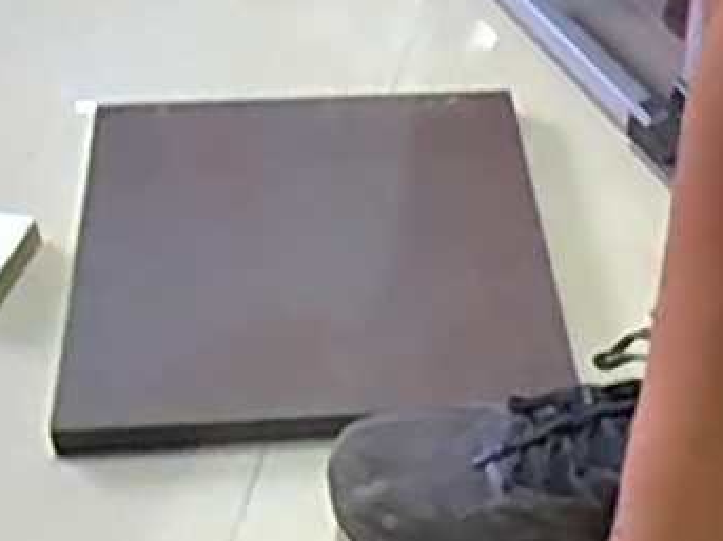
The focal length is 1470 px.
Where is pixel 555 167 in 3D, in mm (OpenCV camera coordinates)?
(135, -72, 1018)

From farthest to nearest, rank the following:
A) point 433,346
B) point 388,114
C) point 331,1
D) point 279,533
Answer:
point 331,1
point 388,114
point 433,346
point 279,533

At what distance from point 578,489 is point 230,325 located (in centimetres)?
28.0

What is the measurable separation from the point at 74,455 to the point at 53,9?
56.8 centimetres

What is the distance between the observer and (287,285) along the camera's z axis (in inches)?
35.75

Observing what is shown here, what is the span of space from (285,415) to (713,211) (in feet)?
1.281

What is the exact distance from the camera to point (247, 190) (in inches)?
37.31

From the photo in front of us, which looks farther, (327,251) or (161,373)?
(327,251)

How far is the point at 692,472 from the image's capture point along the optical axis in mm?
482

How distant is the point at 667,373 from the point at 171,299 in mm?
466

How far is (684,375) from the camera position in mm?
464

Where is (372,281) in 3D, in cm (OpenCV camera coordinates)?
(0.7, 0.7, 92.1)

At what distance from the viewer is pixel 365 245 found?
92.9 centimetres

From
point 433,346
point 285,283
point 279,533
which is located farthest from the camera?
point 285,283

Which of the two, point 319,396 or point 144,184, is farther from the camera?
point 144,184

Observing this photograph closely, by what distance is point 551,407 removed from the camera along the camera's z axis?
701 millimetres

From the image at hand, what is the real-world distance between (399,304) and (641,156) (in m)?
0.239

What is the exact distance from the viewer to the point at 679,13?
0.909 meters

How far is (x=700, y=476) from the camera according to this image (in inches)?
19.04

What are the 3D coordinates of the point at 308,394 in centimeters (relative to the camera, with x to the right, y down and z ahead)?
(-2.8, 6.6, 78.8)

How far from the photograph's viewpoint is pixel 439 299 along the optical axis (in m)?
0.869

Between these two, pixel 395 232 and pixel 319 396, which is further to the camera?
pixel 395 232

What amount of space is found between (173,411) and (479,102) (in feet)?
1.129
